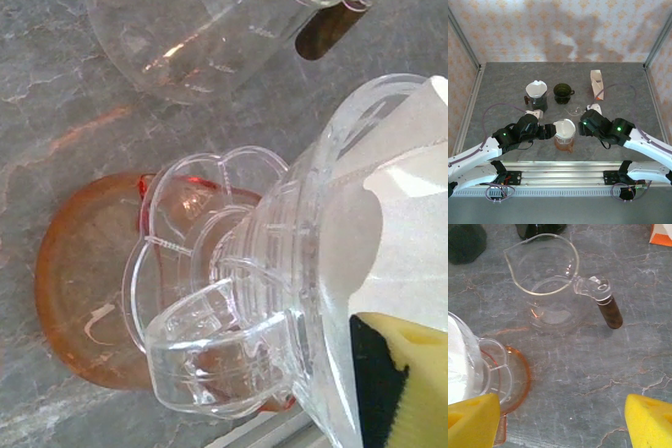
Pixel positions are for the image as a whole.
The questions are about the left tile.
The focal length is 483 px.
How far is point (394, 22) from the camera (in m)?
0.45
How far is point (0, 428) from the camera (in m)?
0.21
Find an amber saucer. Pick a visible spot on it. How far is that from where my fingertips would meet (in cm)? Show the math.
Where the fingertips would meet: pixel (168, 339), depth ≈ 9.4 cm
Amber saucer: pixel (77, 295), depth ≈ 23.4 cm
Forward = object depth − fingertip depth = 23.4 − 9.4 = 14.0 cm
Right of the fingertips ≈ -4.3 cm
Down from the fingertips ≈ 3.1 cm
Total distance = √(forward² + right² + down²) = √(14.0² + (-4.3)² + 3.1²) = 15.0 cm
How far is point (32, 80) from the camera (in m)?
0.24
